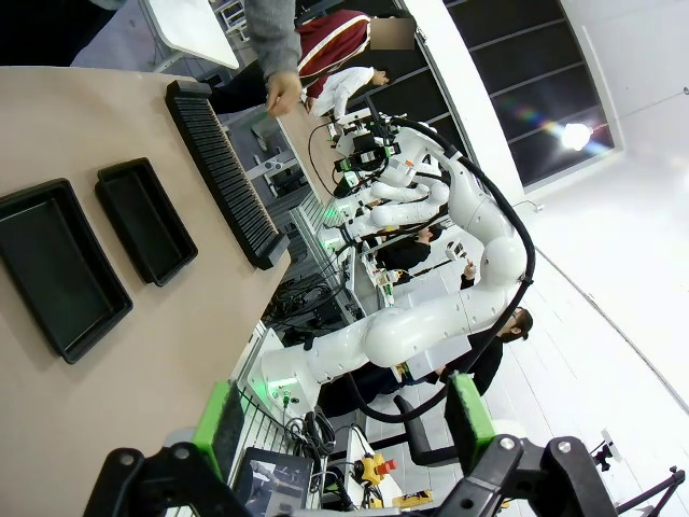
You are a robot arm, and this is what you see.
### Tell me the distance from the camera to pixel (622, 164).
Its depth is about 3.59 m.

### From the camera, how far is pixel (186, 193)?
Approximately 0.72 m.

### Assess if pixel (93, 252) is at a larger distance from the camera than pixel (202, 74). Return a boolean.
False

### Of pixel (647, 91) and pixel (343, 309), which is a longer way from the camera?
Pixel (647, 91) is deeper.

